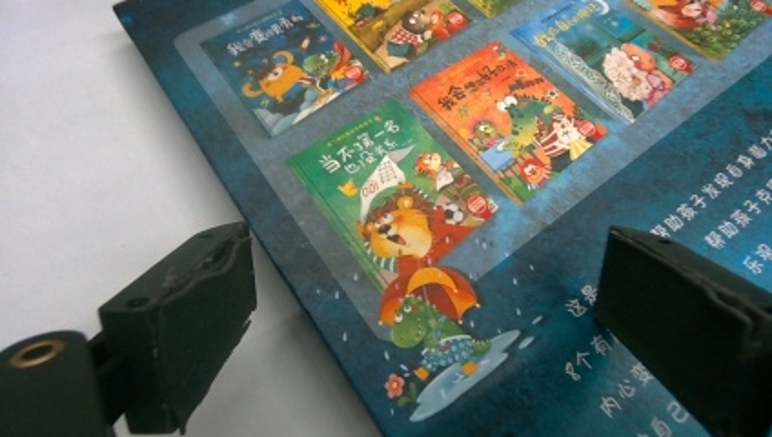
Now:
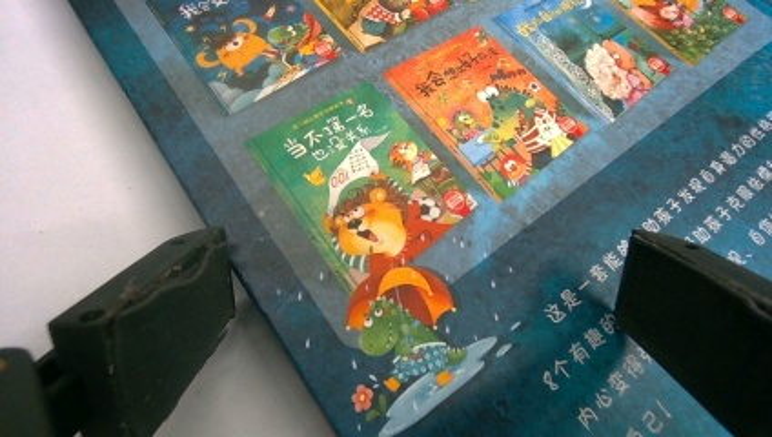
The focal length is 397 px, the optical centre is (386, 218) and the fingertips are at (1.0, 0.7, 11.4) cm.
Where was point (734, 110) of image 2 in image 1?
[764, 102]
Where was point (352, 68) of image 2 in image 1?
[379, 88]
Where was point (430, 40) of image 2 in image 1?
[451, 57]
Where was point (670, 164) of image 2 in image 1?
[694, 161]
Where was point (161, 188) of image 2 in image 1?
[216, 205]
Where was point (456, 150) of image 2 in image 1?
[477, 157]
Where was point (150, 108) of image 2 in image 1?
[205, 135]
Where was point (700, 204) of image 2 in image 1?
[726, 199]
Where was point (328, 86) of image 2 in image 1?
[358, 106]
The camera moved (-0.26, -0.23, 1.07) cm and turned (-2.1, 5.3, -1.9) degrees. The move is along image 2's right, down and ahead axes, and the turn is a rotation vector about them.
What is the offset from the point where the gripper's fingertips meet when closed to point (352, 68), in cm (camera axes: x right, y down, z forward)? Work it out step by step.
Same point in image 1: (379, 88)
Lens distortion: small
With the camera's turn undone = (379, 88) rotated by (2.1, -5.3, 1.9) degrees = (346, 70)
Shift in x = 346 − 352 = -6 px, too small to triangulate
Depth ≈ 11.8 cm
Right of the camera = (x − centre x) × depth ÷ focal length = (352 − 386) × 11.8 ÷ 397 = -1.0 cm
Down from the camera = (y − centre y) × depth ÷ focal length = (68 − 218) × 11.8 ÷ 397 = -4.5 cm
Offset = (right, down, depth) − fingertips = (-1.0, -4.5, 11.8) − (1.0, 0.7, 11.4) = (-2.0, -5.2, 0.4) cm
Is that point where the fingertips would close? no
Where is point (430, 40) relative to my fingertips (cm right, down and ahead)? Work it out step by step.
Same point in image 1: (451, 57)
Lens distortion: small
With the camera's turn undone = (451, 57) rotated by (2.1, -5.3, 1.9) degrees = (420, 43)
Shift in x = 420 − 430 = -10 px
Pixels from centre = 420 − 386 = 34 px
Depth = (focal length × move right − pixels from centre × move ahead) ÷ shift = (397 × (-0.26) − 34 × 1.07) ÷ (-10) = (-103.22 − 36.38) ÷ (-10) = -139.6 ÷ (-10) = 14.0 cm
Right of the camera = (x − centre x) × depth ÷ focal length = (430 − 386) × 14.0 ÷ 397 = 1.6 cm
Down from the camera = (y − centre y) × depth ÷ focal length = (40 − 218) × 14.0 ÷ 397 = -6.3 cm
Offset = (right, down, depth) − fingertips = (1.6, -6.3, 14.0) − (1.0, 0.7, 11.4) = (0.6, -7.0, 2.6) cm
Is that point where the fingertips would close? no
